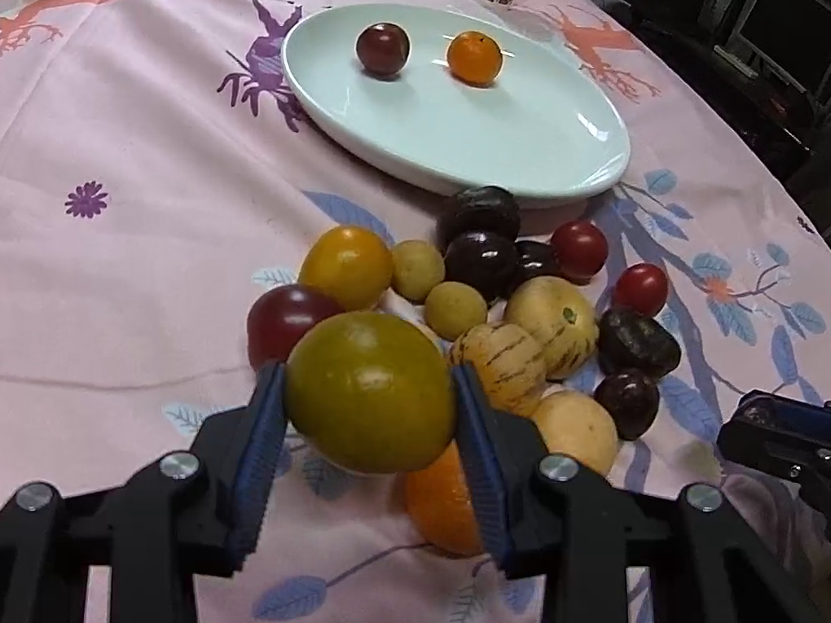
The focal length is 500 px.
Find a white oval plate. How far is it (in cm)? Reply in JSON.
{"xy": [546, 137], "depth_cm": 35.1}
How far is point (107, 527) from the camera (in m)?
0.07
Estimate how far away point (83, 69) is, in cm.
32.2
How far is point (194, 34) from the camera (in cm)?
36.3
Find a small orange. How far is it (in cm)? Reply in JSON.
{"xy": [473, 55], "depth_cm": 36.7}
